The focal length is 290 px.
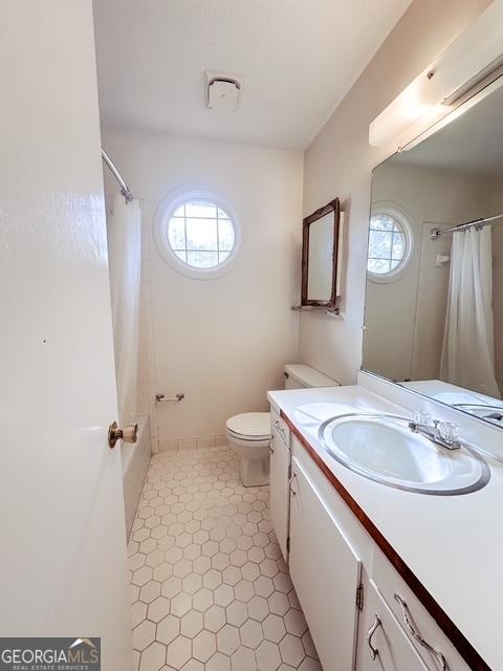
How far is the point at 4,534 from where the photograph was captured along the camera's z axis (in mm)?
356

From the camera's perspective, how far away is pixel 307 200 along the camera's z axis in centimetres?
228

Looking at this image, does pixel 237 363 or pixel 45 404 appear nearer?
pixel 45 404

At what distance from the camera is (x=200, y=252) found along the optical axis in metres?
2.32

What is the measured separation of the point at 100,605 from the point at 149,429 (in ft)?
5.79

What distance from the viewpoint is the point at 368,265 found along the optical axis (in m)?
1.53

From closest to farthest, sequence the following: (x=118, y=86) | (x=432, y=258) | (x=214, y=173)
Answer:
1. (x=432, y=258)
2. (x=118, y=86)
3. (x=214, y=173)

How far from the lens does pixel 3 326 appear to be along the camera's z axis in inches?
14.5

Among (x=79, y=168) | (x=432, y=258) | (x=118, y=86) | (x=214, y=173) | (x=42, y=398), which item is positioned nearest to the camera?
(x=42, y=398)

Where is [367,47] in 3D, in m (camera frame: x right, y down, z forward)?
(0.55, -1.38, 1.37)

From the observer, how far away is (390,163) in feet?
4.40

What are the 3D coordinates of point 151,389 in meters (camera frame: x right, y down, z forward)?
(-0.81, 0.44, 2.33)

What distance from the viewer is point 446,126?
3.52 ft

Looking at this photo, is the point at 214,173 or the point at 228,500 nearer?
the point at 228,500

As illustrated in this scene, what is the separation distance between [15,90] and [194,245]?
1960mm

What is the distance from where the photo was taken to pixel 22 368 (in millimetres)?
402

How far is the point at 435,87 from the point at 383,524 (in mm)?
1375

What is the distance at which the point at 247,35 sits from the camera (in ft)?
4.33

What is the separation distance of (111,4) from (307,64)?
3.00ft

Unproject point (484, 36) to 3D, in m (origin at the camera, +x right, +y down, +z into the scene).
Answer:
(0.67, -0.86, 0.82)

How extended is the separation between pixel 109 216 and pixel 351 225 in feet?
4.99

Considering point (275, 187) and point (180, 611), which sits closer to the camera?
point (180, 611)

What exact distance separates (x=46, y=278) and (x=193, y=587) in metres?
1.51
